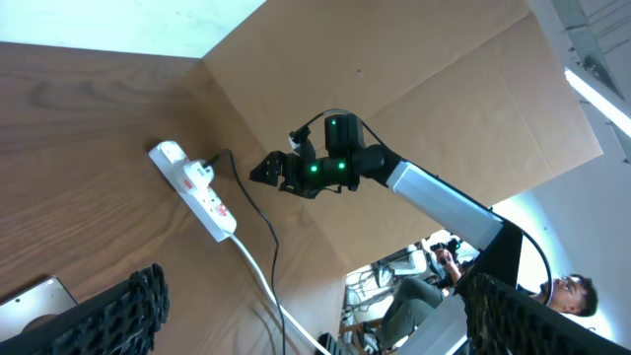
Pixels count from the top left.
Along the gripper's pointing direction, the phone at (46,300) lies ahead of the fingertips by 16.1 cm.
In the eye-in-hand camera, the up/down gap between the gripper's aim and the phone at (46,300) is 17.9 cm down.
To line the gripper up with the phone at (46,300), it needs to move 27.2 cm to the left.
